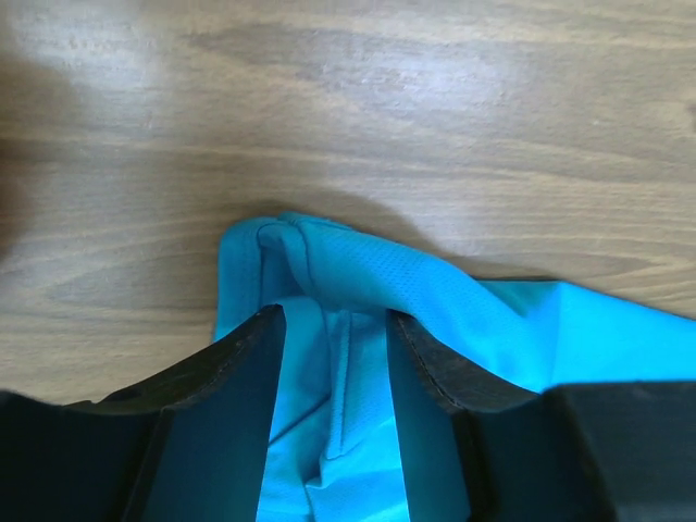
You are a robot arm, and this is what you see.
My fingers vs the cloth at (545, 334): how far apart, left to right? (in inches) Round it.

Best guess: 4 in right.

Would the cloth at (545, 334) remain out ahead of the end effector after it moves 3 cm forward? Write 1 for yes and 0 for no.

0

